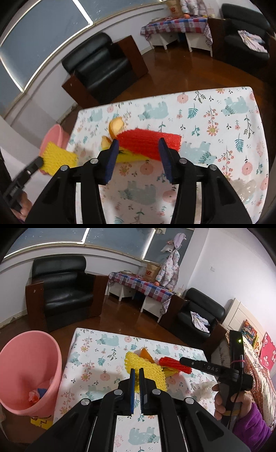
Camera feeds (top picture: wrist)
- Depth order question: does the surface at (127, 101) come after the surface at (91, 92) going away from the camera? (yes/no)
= no
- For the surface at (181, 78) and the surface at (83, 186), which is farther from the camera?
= surface at (181, 78)
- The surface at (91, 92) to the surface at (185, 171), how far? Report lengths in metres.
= 1.103
